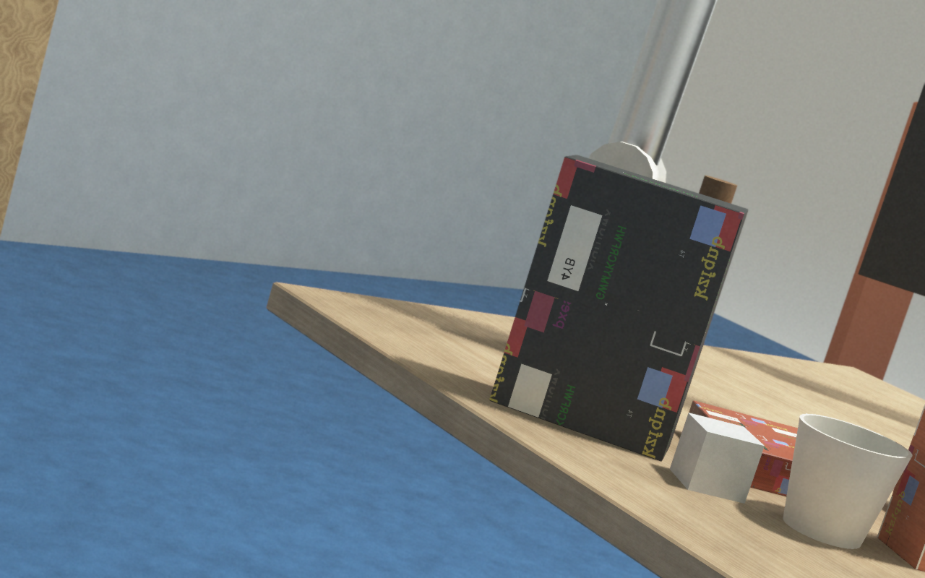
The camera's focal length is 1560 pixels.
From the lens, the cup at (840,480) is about 1.19 m away.
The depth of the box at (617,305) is 1.30 m.
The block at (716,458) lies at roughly 1.24 m from the camera.
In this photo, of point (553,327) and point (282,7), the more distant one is point (282,7).
